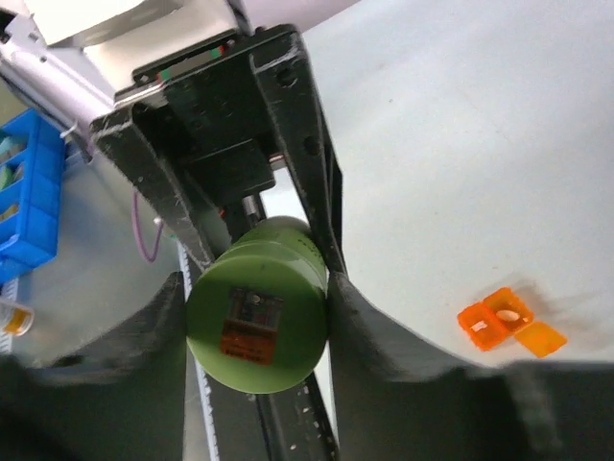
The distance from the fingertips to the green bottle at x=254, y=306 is two centimetres.
